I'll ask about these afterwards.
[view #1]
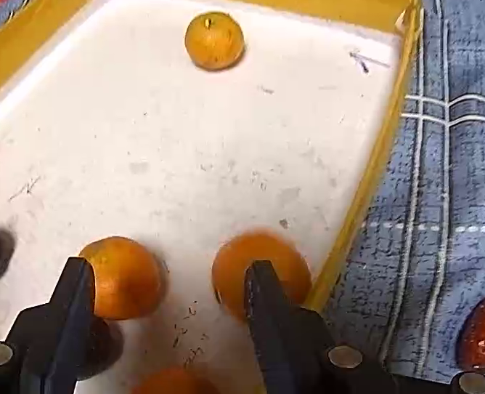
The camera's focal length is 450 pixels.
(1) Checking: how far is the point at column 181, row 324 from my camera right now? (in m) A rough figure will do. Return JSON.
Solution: {"result_m": 0.17}
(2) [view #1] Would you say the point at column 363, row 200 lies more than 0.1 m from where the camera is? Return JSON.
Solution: {"result": true}
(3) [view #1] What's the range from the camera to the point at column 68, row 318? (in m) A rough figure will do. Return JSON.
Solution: {"result_m": 0.09}
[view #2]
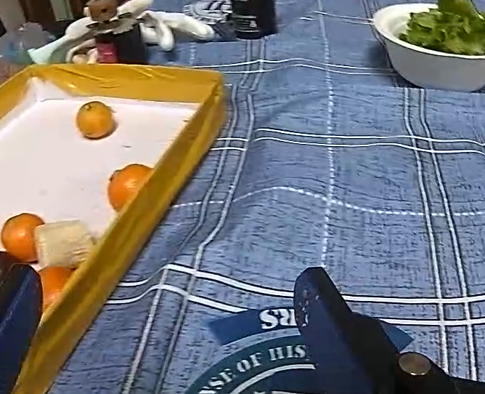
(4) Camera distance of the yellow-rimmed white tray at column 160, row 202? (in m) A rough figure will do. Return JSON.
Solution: {"result_m": 0.28}
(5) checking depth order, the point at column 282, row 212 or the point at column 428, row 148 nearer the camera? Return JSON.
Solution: {"result": "point at column 282, row 212"}
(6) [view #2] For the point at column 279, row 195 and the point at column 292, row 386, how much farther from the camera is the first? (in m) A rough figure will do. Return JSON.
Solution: {"result_m": 0.09}
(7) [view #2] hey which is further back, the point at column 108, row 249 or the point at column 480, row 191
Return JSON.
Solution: {"result": "point at column 480, row 191"}
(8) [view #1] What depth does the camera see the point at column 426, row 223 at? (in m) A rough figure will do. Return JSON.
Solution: {"result_m": 0.18}
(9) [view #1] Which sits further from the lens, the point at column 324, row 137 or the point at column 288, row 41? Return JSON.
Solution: {"result": "point at column 288, row 41"}
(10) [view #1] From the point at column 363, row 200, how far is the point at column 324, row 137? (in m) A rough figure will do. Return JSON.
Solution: {"result_m": 0.07}
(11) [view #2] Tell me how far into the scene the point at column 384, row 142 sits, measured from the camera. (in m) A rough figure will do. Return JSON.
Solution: {"result_m": 0.33}
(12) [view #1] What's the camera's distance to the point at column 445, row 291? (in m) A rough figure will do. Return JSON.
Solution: {"result_m": 0.16}
